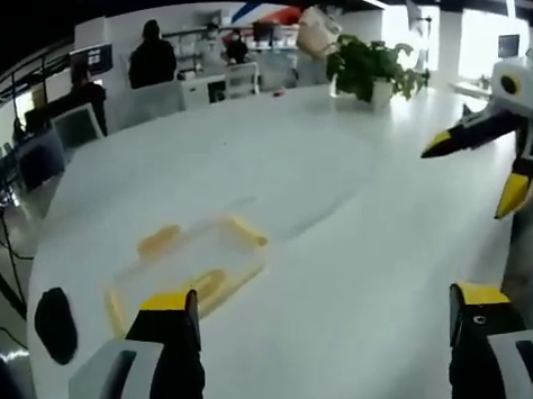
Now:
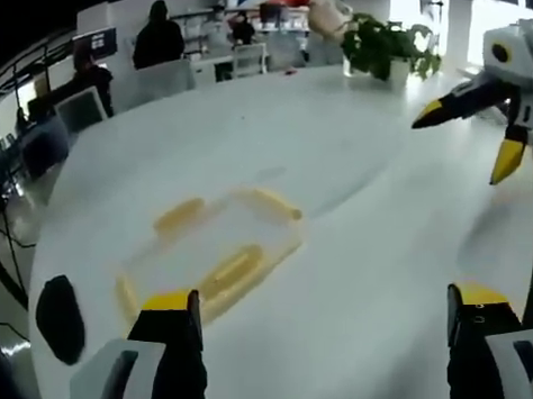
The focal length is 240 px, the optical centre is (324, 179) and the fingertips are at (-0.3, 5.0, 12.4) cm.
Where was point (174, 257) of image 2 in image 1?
[154, 277]
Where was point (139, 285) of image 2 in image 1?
[124, 301]
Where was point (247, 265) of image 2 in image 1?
[210, 288]
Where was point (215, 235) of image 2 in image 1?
[189, 259]
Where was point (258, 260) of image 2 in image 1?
[220, 282]
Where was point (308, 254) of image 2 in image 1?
[268, 278]
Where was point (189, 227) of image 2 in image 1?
[167, 251]
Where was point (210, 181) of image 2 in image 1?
[194, 204]
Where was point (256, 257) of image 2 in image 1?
[219, 280]
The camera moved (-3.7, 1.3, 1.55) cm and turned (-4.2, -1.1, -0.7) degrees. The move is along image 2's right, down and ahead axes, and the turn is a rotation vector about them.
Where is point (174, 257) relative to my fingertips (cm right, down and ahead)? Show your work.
In image 1: (154, 277)
Lens distortion: too large to triangulate
Depth ≈ 19.4 cm
Right of the camera ≈ -14.8 cm
Down from the camera ≈ 7.7 cm
Offset = (right, down, depth) - fingertips = (-14.8, 7.7, 19.4) - (-0.3, 5.0, 12.4) = (-14.5, 2.7, 7.0) cm
Would closing now pinch that exact spot? no
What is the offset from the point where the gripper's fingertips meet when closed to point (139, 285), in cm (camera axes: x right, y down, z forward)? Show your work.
In image 1: (124, 301)
Lens distortion: too large to triangulate
Depth ≈ 15.9 cm
Right of the camera ≈ -17.5 cm
Down from the camera ≈ 10.0 cm
Offset = (right, down, depth) - fingertips = (-17.5, 10.0, 15.9) - (-0.3, 5.0, 12.4) = (-17.2, 5.0, 3.5) cm
Would closing now pinch that exact spot? no
